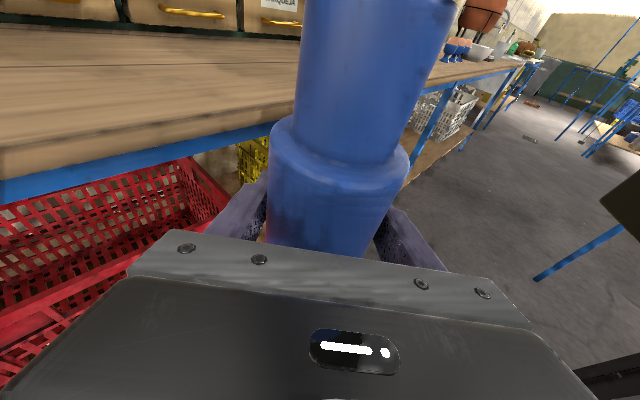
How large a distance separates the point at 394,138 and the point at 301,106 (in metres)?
0.042

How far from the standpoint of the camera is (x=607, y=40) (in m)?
5.478

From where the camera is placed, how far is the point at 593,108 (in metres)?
6.017

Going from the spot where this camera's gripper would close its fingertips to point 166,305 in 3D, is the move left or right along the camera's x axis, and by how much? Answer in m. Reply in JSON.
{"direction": "left", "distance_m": 0.034}

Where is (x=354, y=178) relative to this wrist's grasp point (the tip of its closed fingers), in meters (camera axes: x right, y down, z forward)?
(0.013, -0.003, -0.088)

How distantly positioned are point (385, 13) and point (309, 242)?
9.8 centimetres

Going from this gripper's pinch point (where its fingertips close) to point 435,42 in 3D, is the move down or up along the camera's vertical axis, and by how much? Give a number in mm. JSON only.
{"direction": "up", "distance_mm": 46}

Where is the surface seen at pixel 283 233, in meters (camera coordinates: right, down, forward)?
(-0.021, 0.019, 0.129)

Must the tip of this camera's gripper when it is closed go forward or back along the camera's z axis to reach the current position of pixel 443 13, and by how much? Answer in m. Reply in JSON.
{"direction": "back", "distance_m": 0.116}

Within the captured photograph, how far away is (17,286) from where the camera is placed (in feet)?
1.973

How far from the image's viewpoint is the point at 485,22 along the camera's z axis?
66.02 inches

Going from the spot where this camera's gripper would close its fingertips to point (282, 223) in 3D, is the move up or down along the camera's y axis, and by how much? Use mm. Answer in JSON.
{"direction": "down", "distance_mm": 19}

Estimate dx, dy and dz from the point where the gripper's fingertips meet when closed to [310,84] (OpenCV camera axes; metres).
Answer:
(-0.006, -0.038, -0.098)

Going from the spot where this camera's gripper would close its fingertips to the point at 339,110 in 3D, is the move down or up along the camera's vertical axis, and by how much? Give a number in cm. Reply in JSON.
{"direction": "up", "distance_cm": 2.7}

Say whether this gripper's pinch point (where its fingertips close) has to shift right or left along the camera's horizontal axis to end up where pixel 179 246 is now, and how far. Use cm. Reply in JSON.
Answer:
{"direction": "left", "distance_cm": 4.2}

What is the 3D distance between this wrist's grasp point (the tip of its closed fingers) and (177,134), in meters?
0.157

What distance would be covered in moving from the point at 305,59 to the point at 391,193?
0.222ft

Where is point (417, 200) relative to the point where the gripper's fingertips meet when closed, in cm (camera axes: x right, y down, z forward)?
(71.3, 1.0, 148.9)

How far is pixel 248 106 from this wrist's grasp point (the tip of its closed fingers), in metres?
0.156

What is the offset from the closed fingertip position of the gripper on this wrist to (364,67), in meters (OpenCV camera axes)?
(0.013, -0.037, -0.110)
